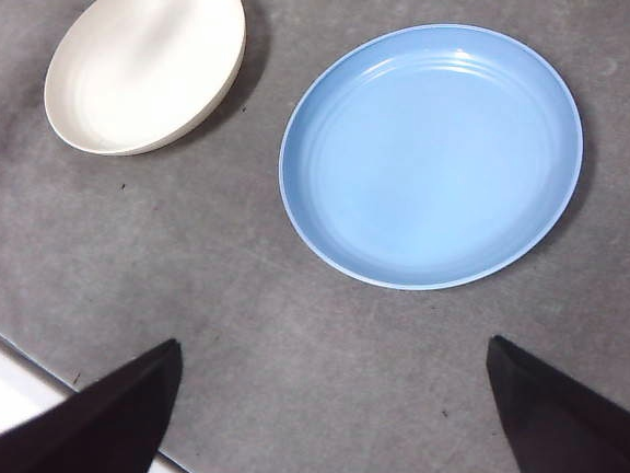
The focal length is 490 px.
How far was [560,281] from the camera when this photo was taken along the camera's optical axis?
11.63 inches

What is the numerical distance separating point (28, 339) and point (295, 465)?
240 millimetres

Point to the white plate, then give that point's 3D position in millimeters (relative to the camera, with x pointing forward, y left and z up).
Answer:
(146, 61), at (470, 158, 163)

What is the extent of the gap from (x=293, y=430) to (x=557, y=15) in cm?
34.9

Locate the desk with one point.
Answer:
[305,345]

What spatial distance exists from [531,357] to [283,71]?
14.26 inches

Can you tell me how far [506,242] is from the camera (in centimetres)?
30.3

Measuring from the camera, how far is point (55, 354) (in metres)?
0.386

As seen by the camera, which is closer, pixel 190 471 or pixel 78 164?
pixel 190 471

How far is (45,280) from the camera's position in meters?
0.416

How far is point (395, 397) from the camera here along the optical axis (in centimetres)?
30.0

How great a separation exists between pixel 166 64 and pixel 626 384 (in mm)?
429

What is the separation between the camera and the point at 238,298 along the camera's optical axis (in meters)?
0.357

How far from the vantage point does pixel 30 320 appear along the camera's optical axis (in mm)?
405

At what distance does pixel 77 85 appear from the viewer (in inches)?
18.60

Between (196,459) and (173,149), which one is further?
(173,149)

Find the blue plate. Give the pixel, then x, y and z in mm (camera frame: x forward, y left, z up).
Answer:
(430, 154), at (348, -82, 58)

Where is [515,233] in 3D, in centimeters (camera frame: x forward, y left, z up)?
(30.3, -12.5, 0.2)

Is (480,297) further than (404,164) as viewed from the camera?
No

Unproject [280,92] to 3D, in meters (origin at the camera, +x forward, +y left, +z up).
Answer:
(0.413, 0.029, 0.120)
